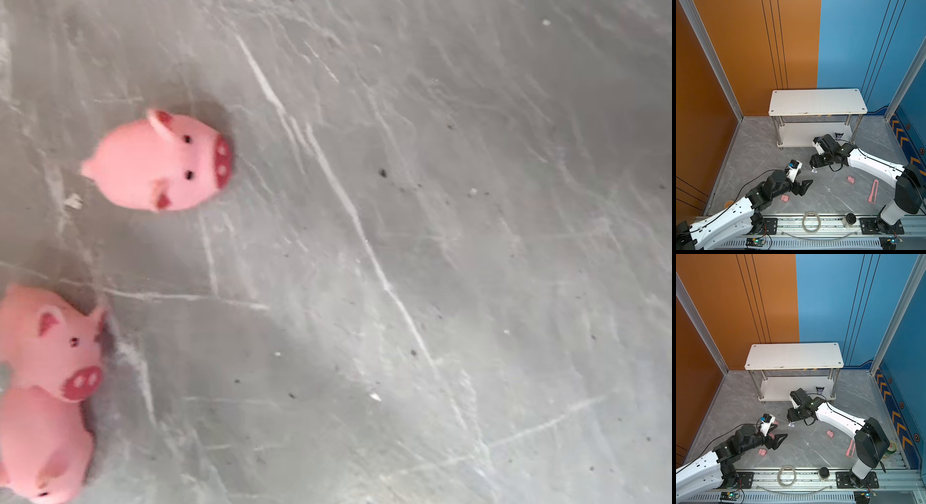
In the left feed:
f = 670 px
(1) What's the overall length of the lone pig at (165, 165), in metres?
Solution: 0.048 metres
(2) Do you know how wide the lone pig at (165, 165) is, in metres?
Solution: 0.031 metres
(3) What's the depth of the lone pig at (165, 165) in this frame, in metres?
Solution: 0.221 metres
